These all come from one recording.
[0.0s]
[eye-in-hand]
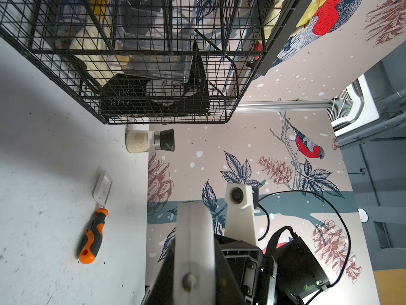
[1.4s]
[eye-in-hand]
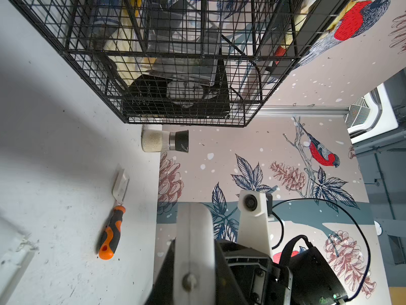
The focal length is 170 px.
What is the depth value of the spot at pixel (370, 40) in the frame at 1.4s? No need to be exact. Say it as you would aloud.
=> Fifty-seven centimetres.
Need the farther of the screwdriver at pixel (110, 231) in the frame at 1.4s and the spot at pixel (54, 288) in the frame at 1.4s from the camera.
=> The screwdriver at pixel (110, 231) in the frame at 1.4s.
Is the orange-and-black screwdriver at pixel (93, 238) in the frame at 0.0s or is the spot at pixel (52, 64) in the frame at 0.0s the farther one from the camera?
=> The orange-and-black screwdriver at pixel (93, 238) in the frame at 0.0s.
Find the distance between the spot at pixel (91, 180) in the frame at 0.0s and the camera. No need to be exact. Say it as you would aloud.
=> Twenty-eight centimetres.
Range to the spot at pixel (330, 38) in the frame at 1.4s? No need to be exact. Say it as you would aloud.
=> Fifty-five centimetres.
